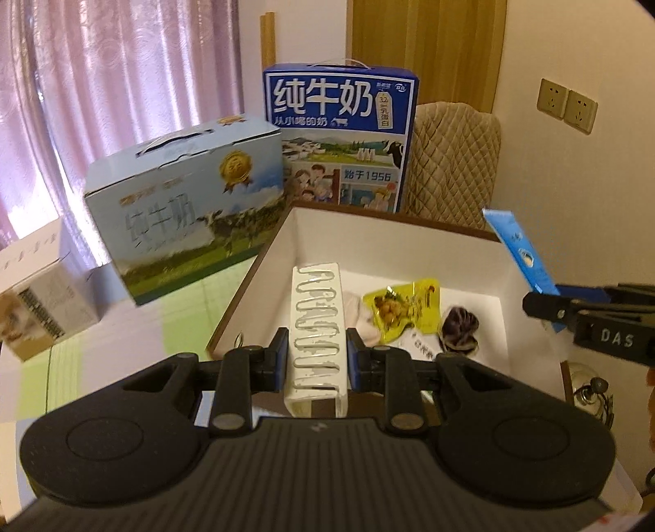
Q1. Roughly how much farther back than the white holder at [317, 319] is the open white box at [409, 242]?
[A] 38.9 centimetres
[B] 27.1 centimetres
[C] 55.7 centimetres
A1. B

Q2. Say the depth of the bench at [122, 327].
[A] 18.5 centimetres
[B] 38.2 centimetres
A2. B

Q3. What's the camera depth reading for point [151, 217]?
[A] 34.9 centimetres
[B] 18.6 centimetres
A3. A

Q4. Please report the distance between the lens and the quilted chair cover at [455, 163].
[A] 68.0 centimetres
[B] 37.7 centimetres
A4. A

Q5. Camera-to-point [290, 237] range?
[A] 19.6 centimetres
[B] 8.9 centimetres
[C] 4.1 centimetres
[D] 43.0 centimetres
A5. D

